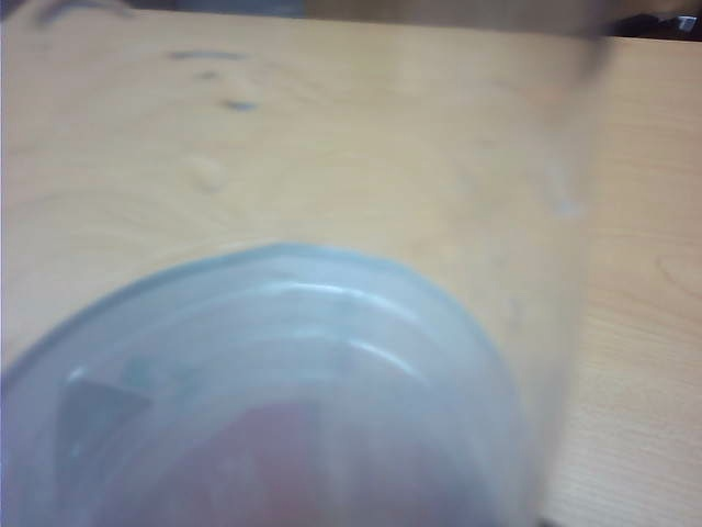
<question>From the spot at pixel (299, 119), how far is the spot at pixel (462, 74)? Report lengths in inches. Tell me briefly.</question>
<answer>Roughly 6.9 inches in a straight line.</answer>
<question>Tell which is farther away: the spot at pixel (133, 20) or the spot at pixel (462, 74). Answer in a sentence.</question>
<answer>The farther one is the spot at pixel (133, 20).</answer>
<question>Find the real distance, not the image one, between the spot at pixel (581, 81) and the spot at pixel (149, 403). Report lengths in inches. Answer in a sentence.</question>
<answer>It comes to 17.5 inches.</answer>
<question>What's the depth to the spot at pixel (638, 94)? Report lengths in inches. Answer in a sentence.</question>
<answer>I'd estimate 17.1 inches.</answer>
<question>From the camera, how far is the spot at pixel (6, 209)? Report lengths in inches. Answer in a sentence.</question>
<answer>I'd say 13.4 inches.</answer>
<question>What's the depth of the spot at pixel (299, 119) in this frame? Report lengths in inches. Tell me briefly.</question>
<answer>Close to 16.9 inches.</answer>
